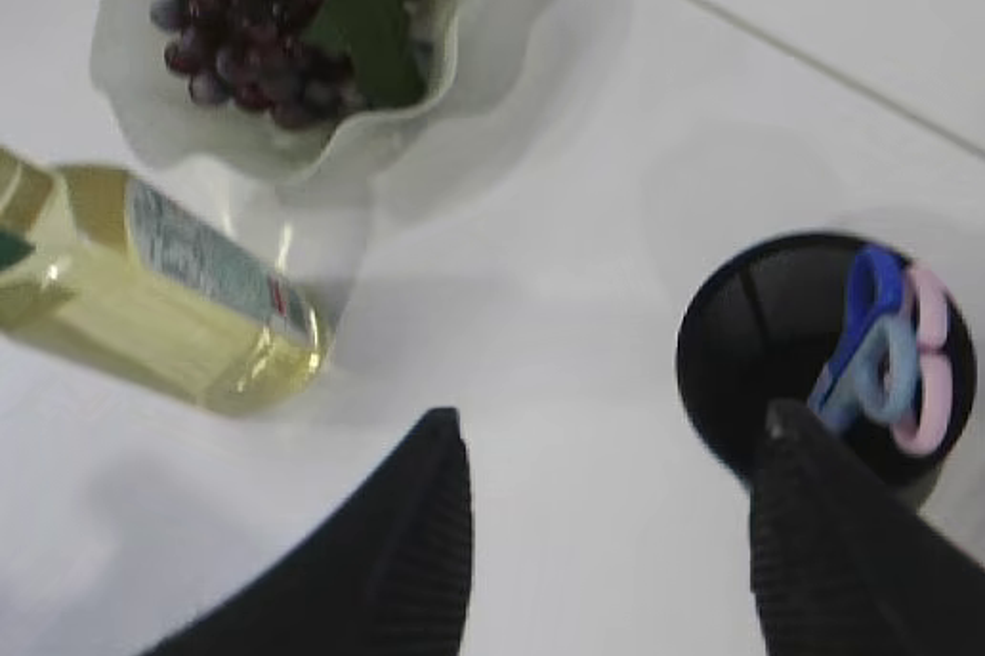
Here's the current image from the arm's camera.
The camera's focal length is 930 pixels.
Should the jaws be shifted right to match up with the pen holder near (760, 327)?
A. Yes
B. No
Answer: A
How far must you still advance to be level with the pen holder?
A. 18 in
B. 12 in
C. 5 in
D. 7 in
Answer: D
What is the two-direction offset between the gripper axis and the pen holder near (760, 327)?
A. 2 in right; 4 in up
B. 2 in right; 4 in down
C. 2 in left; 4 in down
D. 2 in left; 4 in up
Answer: B
